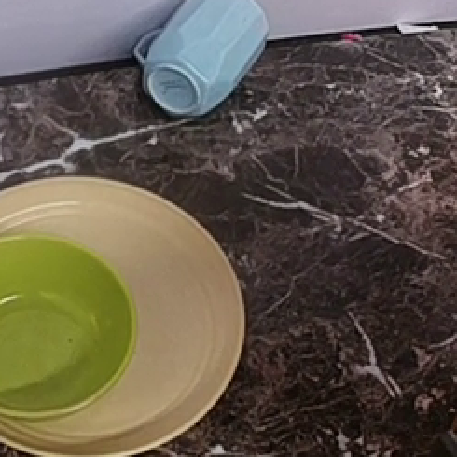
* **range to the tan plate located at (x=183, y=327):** 38.9 cm.
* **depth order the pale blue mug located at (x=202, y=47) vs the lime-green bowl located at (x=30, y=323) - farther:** The pale blue mug.
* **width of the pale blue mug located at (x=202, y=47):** 8.1 cm.
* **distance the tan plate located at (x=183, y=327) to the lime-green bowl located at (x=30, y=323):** 9.5 cm.
